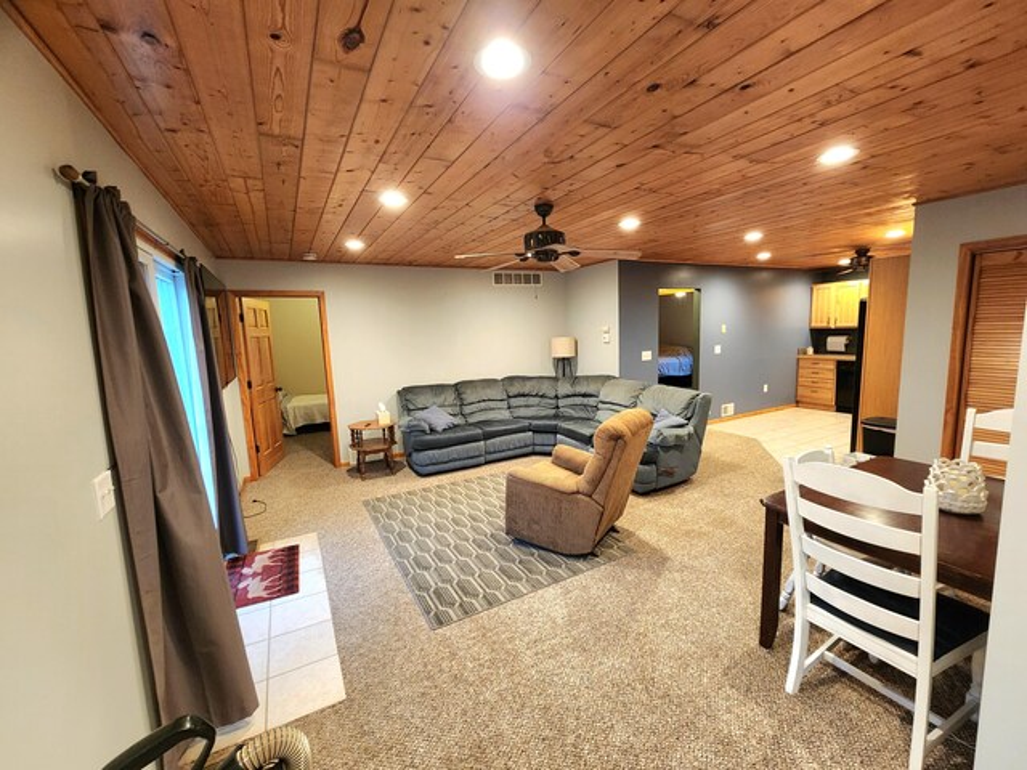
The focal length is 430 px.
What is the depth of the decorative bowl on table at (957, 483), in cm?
172.0
